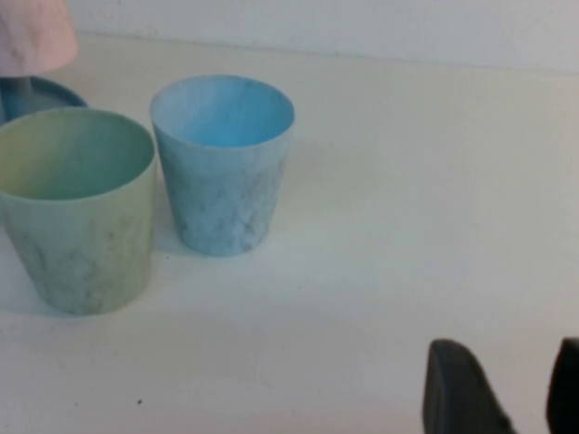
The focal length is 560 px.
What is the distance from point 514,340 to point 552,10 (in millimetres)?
380

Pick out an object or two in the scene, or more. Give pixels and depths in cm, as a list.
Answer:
- cup [70, 211]: 24.9 cm

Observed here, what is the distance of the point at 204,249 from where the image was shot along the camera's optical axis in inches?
13.80

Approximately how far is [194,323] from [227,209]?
66mm

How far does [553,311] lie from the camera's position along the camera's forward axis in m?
0.35

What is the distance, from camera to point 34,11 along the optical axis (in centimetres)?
36.1

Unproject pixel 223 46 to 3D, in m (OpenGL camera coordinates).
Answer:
(-0.067, 0.174, -0.582)

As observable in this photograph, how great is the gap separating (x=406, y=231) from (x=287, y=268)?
9.2 centimetres

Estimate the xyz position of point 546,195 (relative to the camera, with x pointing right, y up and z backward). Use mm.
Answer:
(198, 16, -439)

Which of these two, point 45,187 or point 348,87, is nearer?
point 45,187

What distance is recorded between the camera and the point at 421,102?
529 millimetres

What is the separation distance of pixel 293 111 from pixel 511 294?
17.8 centimetres

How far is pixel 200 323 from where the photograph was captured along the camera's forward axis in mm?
313

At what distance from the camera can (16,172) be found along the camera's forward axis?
287 mm

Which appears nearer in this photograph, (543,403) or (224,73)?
(543,403)

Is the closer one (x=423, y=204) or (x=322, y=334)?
(x=322, y=334)

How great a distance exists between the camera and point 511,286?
1.189 feet

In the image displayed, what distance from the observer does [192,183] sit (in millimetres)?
311
